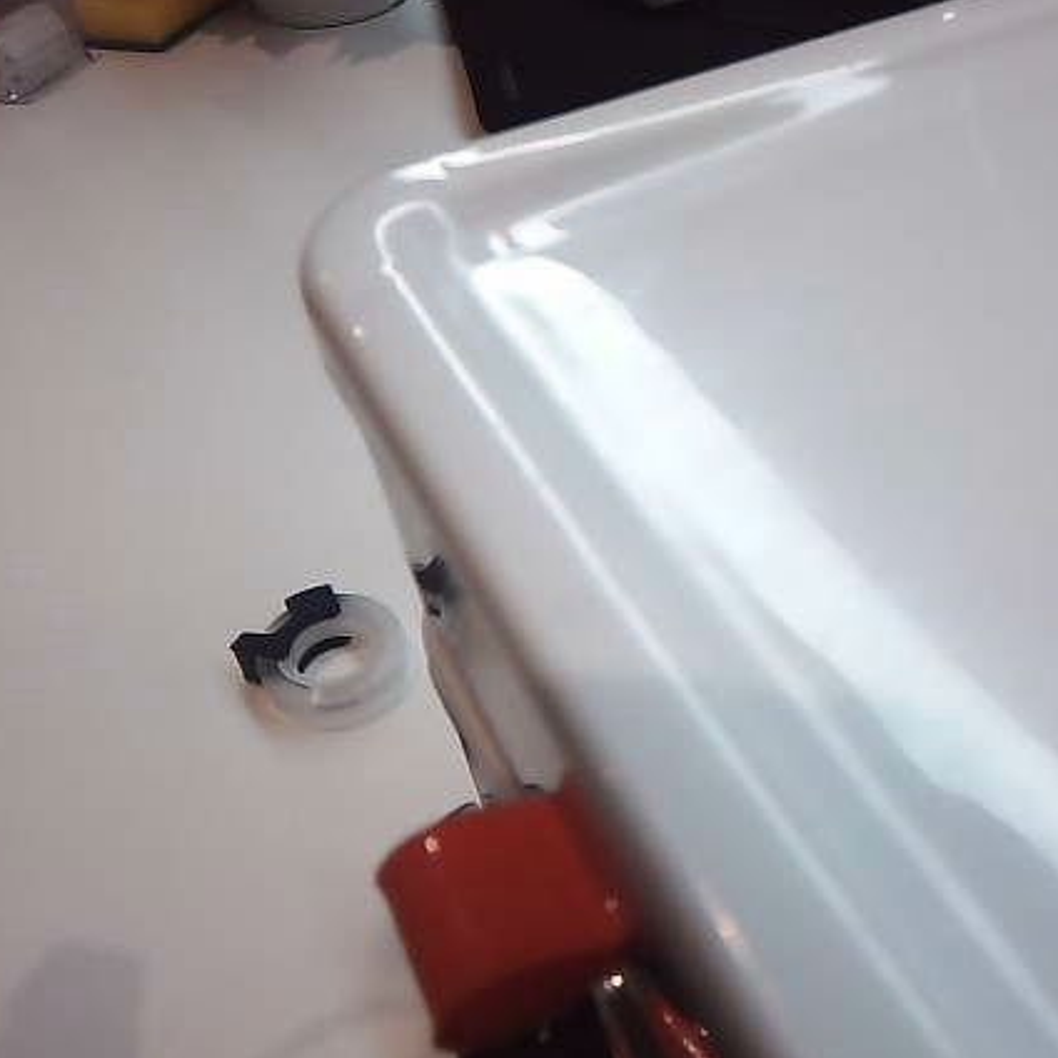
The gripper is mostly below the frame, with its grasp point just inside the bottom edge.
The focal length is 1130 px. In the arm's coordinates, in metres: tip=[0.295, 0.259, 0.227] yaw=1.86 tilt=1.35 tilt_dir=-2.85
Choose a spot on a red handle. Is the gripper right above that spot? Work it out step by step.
Red handle: pixel (500, 922)
Going straight down, the gripper lands: below the picture
Gap right in the picture ≈ 0.002 m
Gap up in the picture ≈ -0.014 m (measured parallel to the ground, though from here the point appears above the landing spot)
Picture right, in the arm's axes = (cos(yaw), sin(yaw)) = (cos(1.86), sin(1.86)) = (-0.285, 0.958)
Picture up, in the arm's axes = (-sin(yaw), cos(yaw)) = (-0.958, -0.285)
Move = gap right × picture right + gap up × picture up = 0.002 × (-0.285, 0.958) + (-0.014) × (-0.958, -0.285) = (0.013, 0.006) m
Target = tip + move = (0.295, 0.259) + (0.013, 0.006) = (0.308, 0.265) m
Distance to move = √(0.013² + 0.006²) = 0.014 m
Lined up (within 0.02 m)? 0.014 < 0.02, so yes
